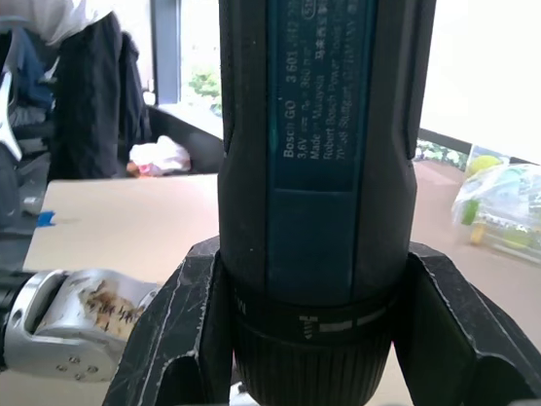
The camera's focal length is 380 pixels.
Give me the depth of the point at (402, 201). I need it in cm.
6.5 centimeters.

Give me the depth of the point at (247, 83). I need it in cm.
6.0 centimeters.

Give me the depth of the point at (348, 316). I need it in cm.
6.9 centimeters.

